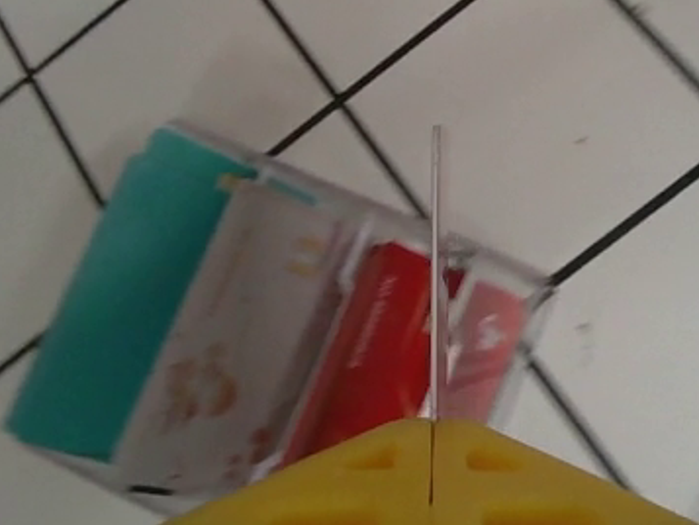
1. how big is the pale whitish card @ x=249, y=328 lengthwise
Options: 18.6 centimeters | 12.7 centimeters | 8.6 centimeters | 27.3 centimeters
8.6 centimeters
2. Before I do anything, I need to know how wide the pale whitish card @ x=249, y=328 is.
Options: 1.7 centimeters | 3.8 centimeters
3.8 centimeters
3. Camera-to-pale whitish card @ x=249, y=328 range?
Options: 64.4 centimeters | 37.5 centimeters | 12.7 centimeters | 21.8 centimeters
21.8 centimeters
